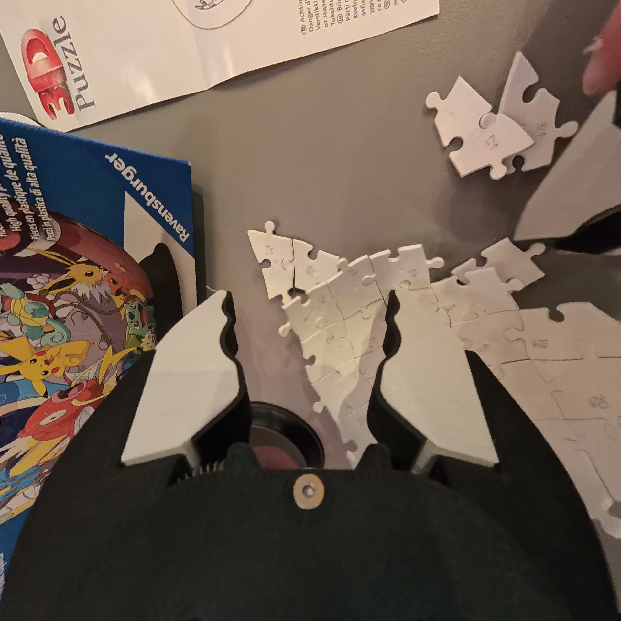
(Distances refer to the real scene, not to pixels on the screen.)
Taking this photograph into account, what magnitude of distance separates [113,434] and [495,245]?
0.538ft

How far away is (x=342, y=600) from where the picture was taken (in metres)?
0.037

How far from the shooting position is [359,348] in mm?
145

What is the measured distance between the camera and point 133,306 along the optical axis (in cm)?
12.2

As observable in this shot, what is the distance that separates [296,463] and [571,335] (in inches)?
6.83

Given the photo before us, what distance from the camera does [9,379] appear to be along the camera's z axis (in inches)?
3.56

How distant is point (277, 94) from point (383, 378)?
0.135 meters

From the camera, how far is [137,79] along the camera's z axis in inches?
5.13

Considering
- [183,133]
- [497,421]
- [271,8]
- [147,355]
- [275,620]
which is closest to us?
[275,620]

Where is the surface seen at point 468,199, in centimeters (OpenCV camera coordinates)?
(7.4, -5.3, 12.3)

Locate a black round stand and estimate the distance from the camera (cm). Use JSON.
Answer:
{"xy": [285, 427], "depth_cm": 18.4}

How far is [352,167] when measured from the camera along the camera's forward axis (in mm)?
127

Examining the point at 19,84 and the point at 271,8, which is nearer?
the point at 271,8

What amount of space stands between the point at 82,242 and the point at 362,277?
118mm

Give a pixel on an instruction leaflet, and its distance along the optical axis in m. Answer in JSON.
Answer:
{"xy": [201, 50], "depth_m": 0.121}

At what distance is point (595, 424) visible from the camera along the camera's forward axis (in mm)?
93

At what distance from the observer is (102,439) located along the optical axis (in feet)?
0.201

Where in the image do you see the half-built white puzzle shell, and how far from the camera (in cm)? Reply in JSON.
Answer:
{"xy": [336, 336], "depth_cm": 14.2}

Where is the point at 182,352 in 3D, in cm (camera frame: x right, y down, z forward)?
(-4.2, 1.4, 8.6)

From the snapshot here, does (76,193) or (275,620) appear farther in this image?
(76,193)

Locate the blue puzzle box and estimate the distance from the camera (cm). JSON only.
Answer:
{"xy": [84, 302], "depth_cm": 10.4}
